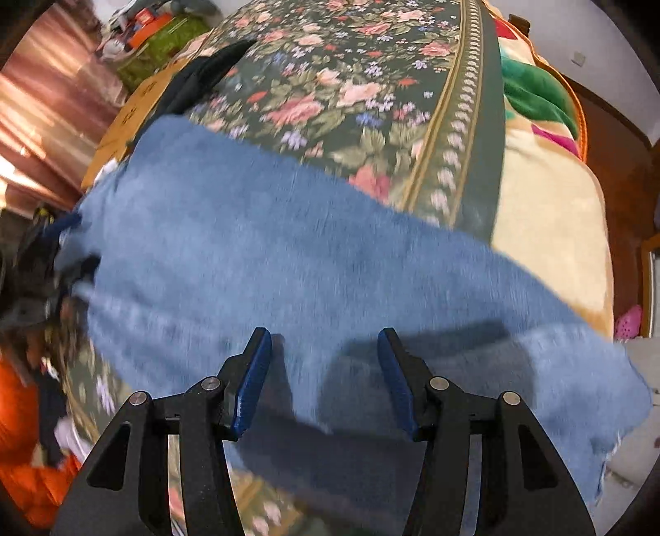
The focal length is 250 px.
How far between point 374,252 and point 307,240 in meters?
0.038

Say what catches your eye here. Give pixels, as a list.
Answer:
- cream blanket (549, 231)

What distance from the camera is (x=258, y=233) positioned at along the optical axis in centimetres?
14.9

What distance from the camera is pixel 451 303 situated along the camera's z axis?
0.374 feet

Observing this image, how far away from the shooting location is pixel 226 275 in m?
0.142

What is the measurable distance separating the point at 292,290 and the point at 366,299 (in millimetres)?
39

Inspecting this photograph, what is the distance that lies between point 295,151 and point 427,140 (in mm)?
115

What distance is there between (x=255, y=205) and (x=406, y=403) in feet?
0.460

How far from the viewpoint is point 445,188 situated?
147mm

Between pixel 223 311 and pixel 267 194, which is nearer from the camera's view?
pixel 223 311

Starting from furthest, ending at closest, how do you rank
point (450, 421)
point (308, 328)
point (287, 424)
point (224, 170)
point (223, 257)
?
point (224, 170)
point (223, 257)
point (308, 328)
point (287, 424)
point (450, 421)

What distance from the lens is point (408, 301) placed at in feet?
0.398

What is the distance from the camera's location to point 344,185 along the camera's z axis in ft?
0.479

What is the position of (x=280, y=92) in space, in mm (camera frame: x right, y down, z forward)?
(-57, -230, 259)

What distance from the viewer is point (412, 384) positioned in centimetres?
7.5

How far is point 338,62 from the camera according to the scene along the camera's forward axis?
0.252 meters

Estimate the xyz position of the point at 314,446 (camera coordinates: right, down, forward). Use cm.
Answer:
(-0.5, 8.0, 9.9)

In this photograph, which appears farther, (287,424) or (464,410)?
(287,424)
